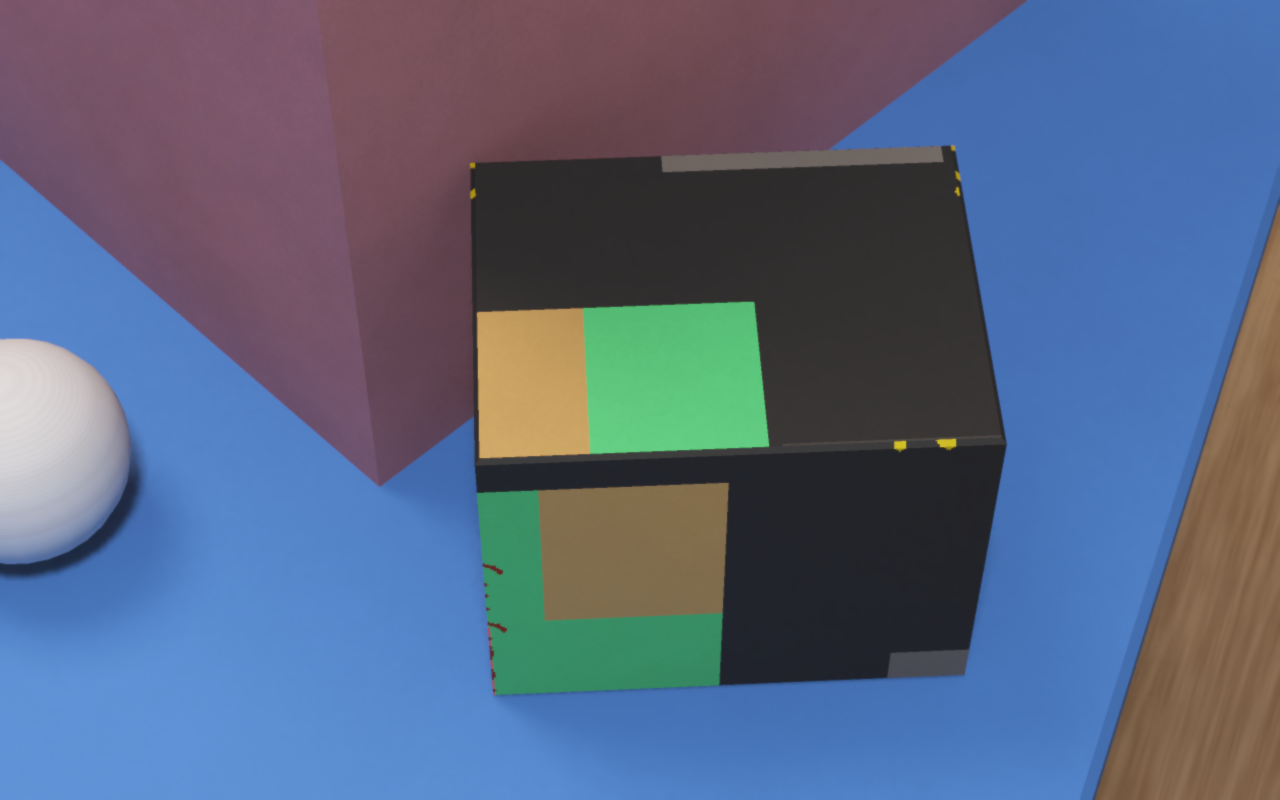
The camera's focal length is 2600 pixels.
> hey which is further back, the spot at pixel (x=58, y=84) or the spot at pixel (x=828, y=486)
Looks like the spot at pixel (x=58, y=84).
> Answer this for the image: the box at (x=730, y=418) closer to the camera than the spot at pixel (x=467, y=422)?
yes
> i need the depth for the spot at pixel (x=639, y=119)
It's about 47.2 cm away.
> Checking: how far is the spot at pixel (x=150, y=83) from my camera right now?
It's roughly 45.0 cm from the lens.
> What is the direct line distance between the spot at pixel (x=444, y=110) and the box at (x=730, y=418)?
Looks like 7.1 cm.
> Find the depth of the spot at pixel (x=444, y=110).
Roughly 42.6 cm.
